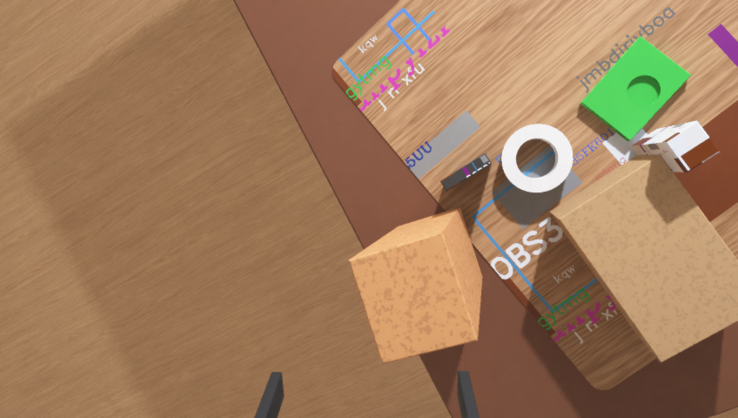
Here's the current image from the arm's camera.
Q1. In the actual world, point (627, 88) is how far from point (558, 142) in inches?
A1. 2.7 inches

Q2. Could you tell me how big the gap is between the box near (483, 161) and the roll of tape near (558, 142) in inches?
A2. 0.3 inches

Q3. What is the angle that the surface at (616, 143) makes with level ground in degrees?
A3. 0 degrees

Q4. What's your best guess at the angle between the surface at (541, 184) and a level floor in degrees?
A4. 0 degrees

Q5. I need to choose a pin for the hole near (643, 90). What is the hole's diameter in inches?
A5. 0.9 inches

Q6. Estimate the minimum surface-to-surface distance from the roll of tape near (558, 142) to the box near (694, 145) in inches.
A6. 1.8 inches

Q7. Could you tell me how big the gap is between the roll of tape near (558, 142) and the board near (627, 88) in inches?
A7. 1.1 inches

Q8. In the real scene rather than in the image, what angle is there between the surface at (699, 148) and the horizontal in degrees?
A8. 0 degrees

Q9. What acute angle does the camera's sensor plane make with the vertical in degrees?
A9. 76 degrees

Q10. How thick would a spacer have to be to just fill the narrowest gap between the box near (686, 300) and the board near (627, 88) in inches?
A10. 0.5 inches

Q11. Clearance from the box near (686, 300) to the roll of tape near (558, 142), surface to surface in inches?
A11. 0.6 inches

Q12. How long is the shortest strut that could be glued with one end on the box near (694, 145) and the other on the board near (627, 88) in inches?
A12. 0.2 inches

